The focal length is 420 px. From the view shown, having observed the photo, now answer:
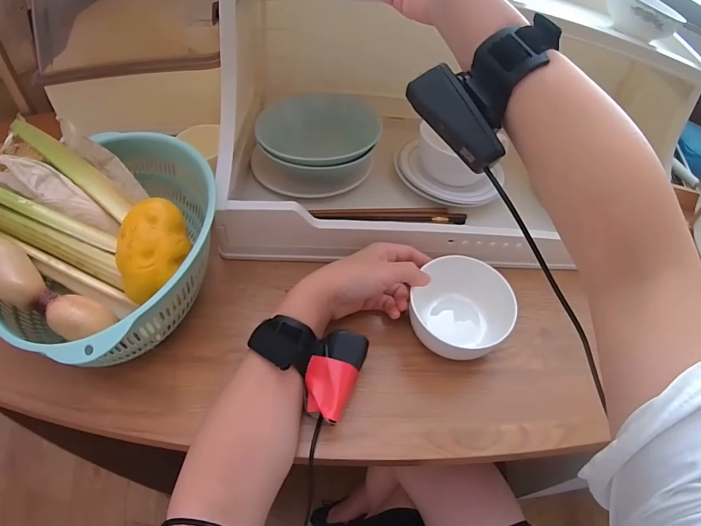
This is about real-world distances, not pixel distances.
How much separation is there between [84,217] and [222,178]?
149 millimetres

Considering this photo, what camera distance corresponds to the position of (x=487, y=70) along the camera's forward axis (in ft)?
0.726

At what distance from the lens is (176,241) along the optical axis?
12.63 inches

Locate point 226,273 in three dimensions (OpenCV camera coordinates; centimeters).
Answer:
(-13.2, 1.1, 43.1)

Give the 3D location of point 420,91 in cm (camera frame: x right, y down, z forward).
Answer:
(4.1, -10.5, 23.9)

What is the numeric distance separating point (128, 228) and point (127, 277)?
40mm

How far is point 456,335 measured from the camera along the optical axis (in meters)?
0.392

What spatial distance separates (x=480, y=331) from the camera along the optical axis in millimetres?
395

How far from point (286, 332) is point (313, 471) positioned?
2.449ft

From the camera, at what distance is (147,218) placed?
315mm

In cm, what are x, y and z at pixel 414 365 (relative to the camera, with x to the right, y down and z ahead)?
(6.0, 9.7, 38.7)

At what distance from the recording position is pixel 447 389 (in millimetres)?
369

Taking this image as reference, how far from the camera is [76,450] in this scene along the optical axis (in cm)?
62.2

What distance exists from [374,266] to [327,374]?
0.318ft

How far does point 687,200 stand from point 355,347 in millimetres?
637

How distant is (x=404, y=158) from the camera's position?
0.521 m

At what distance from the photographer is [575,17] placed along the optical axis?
1.284 feet
